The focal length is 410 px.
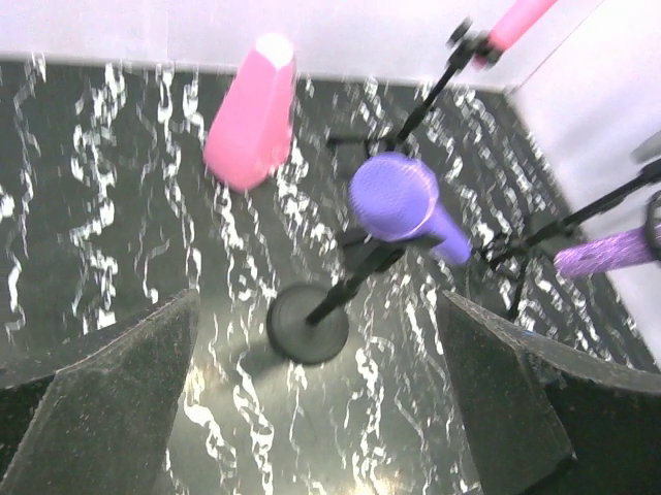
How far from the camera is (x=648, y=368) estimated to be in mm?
711

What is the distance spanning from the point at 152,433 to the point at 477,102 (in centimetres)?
95.0

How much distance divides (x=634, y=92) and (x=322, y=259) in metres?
0.67

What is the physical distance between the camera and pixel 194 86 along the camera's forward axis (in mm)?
645

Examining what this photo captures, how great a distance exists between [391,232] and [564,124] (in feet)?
2.71

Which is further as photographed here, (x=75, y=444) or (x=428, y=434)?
(x=428, y=434)

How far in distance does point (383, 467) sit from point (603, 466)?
1.590ft

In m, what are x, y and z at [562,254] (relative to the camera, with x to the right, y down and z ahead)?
(0.300, 0.004, 0.503)

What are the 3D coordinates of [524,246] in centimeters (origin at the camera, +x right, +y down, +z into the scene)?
(29.7, -0.6, 59.3)

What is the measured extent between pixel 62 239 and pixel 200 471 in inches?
12.29

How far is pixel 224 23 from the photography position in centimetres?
60.9

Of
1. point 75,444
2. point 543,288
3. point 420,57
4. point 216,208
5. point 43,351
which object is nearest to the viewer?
point 75,444

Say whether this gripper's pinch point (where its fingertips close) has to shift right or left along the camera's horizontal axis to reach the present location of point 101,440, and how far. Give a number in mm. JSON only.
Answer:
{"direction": "left", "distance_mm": 44}

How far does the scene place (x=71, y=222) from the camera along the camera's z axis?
491 millimetres

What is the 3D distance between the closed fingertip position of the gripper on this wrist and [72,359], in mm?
84

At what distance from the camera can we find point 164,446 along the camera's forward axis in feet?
0.39

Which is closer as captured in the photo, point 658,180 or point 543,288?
point 658,180

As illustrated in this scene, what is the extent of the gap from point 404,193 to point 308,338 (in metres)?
0.33

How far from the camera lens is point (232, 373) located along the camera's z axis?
479mm

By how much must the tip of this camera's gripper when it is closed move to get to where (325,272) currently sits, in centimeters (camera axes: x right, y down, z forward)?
(0.6, 1.3, 43.0)

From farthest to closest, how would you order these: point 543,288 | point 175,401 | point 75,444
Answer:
point 543,288
point 175,401
point 75,444

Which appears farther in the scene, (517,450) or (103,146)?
(103,146)

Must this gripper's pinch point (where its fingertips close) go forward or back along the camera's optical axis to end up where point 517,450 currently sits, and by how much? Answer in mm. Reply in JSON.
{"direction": "back", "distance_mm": 60}

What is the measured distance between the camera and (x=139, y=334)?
10.1 cm

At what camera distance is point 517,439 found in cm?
8.9

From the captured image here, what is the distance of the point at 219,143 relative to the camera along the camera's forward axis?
1.785 ft

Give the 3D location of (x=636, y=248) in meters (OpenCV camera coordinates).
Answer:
(0.326, -0.003, 0.415)
